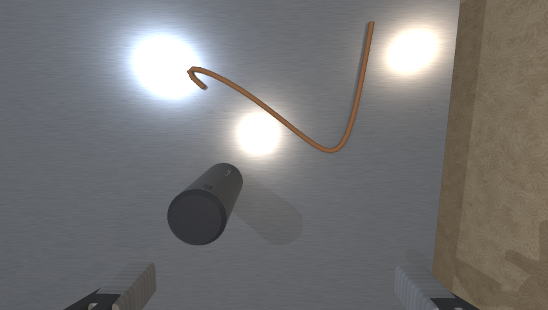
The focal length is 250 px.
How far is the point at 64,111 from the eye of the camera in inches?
13.37

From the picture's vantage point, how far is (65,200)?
14.12 inches

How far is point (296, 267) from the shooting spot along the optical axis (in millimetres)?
377

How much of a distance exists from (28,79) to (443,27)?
21.37 inches

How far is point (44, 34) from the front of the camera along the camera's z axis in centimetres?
32.5

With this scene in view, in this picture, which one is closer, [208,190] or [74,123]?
[208,190]

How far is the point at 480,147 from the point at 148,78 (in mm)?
644

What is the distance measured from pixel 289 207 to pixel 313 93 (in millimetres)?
161

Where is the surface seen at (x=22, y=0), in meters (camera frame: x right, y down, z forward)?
(-0.315, -0.194, 0.318)

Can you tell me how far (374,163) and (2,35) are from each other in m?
0.514

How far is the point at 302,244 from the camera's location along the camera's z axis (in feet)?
1.217

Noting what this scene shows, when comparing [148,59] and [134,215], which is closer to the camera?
[148,59]

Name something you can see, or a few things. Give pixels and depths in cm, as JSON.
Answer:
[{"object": "can", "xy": [205, 205], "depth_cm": 22.1}]

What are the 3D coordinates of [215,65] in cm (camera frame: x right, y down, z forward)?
(-7.6, -11.7, 33.2)

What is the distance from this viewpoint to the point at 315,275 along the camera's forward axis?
0.379 m

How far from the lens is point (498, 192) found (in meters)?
0.498

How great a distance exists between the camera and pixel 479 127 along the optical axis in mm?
544

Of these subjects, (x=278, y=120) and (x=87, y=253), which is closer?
(x=278, y=120)
